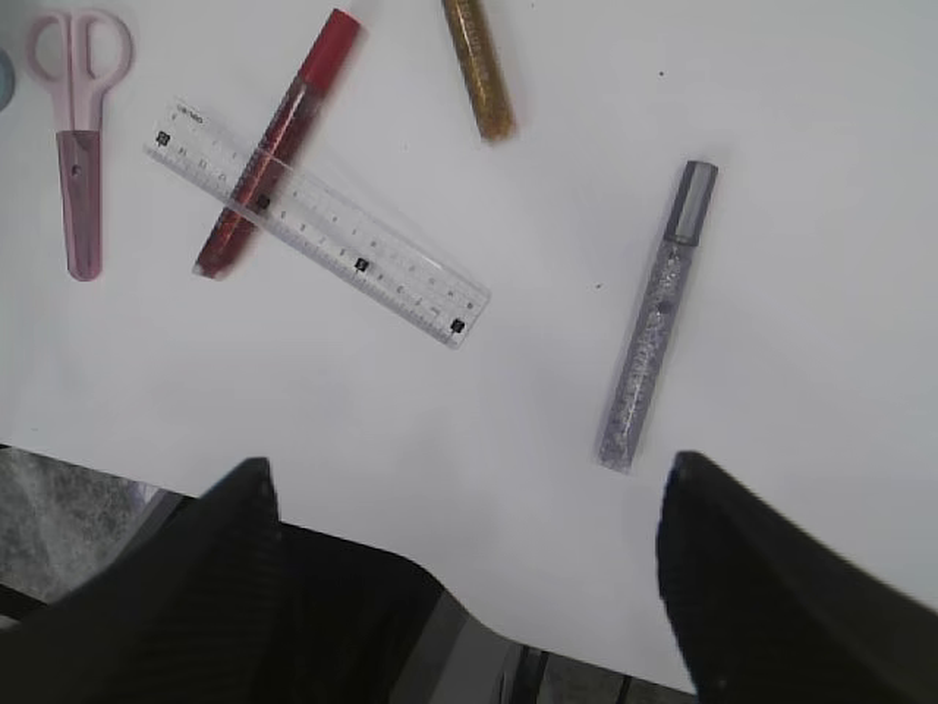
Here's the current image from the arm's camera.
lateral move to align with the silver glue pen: 0.079 m right
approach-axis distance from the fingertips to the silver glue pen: 0.163 m
